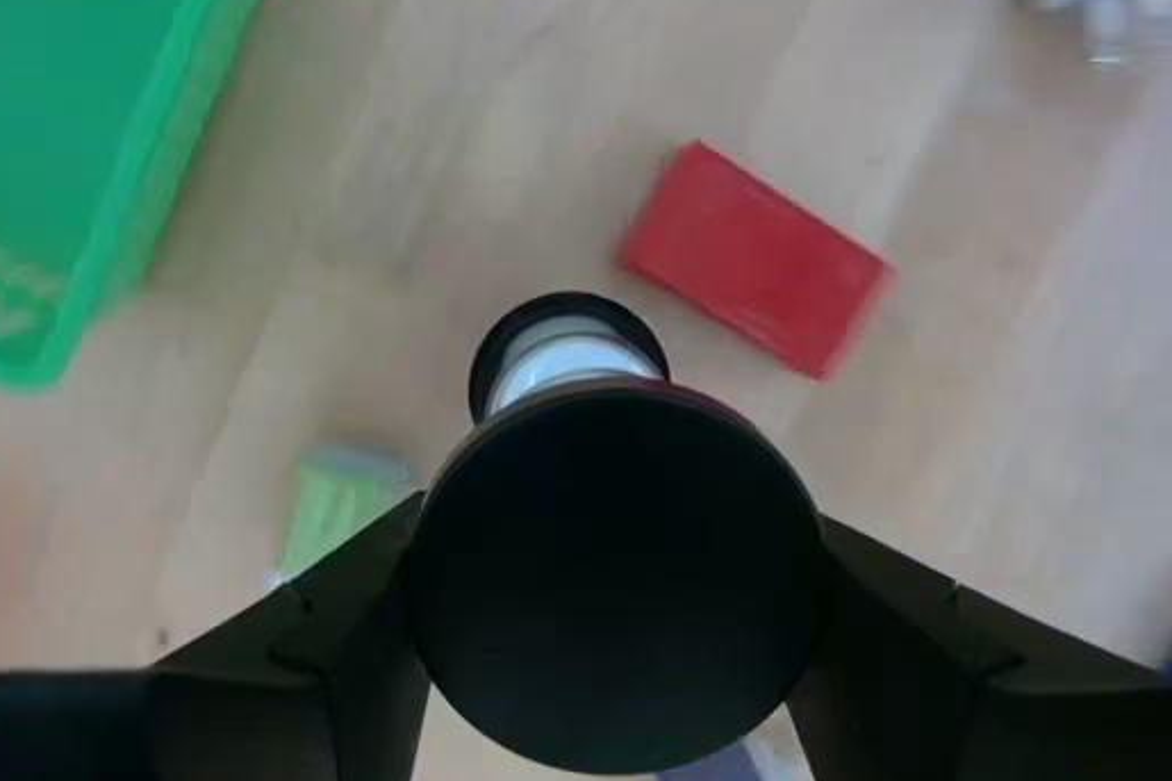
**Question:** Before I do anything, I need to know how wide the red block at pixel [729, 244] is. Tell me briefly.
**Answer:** Approximately 3.2 centimetres.

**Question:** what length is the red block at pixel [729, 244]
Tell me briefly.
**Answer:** around 6.1 centimetres

